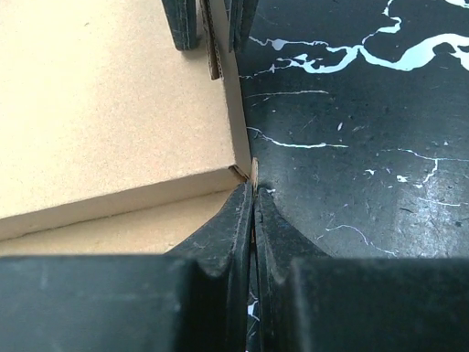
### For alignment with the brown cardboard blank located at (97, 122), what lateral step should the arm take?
Left: 6.9 cm

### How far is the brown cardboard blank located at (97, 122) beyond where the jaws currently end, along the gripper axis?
2.9 cm

